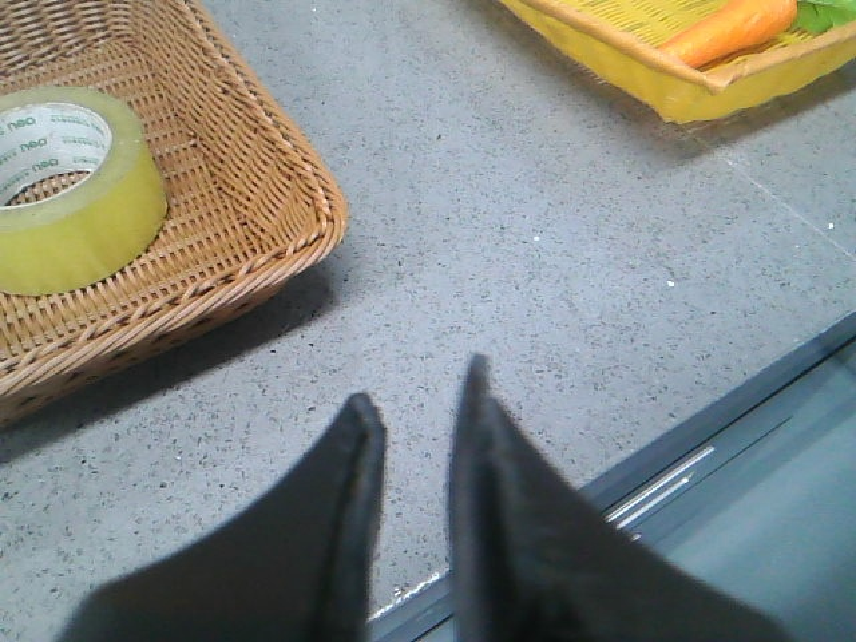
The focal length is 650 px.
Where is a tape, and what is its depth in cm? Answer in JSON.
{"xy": [63, 241], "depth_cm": 32.2}
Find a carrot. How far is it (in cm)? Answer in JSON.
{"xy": [744, 23], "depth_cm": 45.7}
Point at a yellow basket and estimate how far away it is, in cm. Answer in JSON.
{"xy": [613, 36], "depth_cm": 39.4}
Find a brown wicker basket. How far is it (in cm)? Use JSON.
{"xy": [257, 206], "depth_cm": 37.1}
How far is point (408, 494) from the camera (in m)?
0.30
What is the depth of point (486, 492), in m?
0.09
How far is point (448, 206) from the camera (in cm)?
41.0
